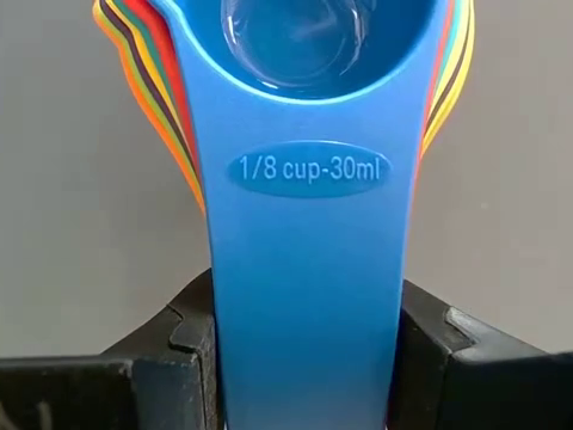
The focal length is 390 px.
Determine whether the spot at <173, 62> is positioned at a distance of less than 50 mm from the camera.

no

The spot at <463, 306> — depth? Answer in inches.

Looks like 7.7 in.

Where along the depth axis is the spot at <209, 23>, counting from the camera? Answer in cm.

That's 6.9 cm.

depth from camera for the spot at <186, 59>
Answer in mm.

Depth: 62 mm.

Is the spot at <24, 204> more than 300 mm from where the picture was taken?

no

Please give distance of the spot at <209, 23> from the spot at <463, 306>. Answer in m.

I get 0.183 m.

